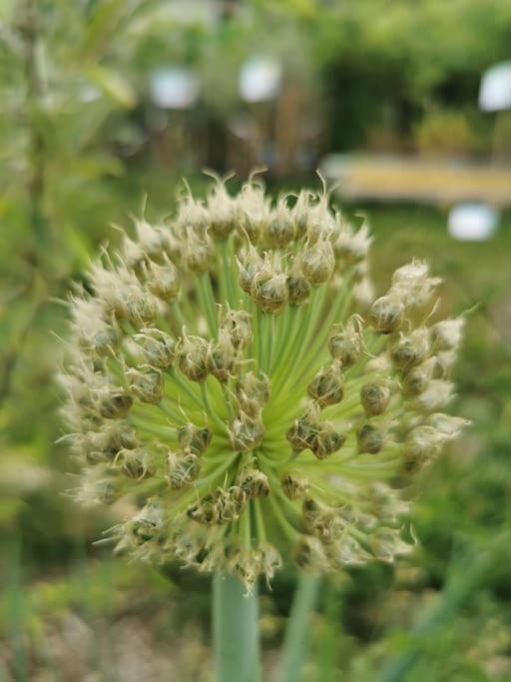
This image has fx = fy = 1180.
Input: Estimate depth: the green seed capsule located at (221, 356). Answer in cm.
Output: 17.4
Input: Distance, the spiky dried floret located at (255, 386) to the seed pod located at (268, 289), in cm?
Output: 1.5
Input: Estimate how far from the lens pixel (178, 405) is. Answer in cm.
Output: 18.2
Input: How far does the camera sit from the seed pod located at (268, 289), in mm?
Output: 177
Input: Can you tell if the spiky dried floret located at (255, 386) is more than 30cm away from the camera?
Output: no
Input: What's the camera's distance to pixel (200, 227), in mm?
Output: 190
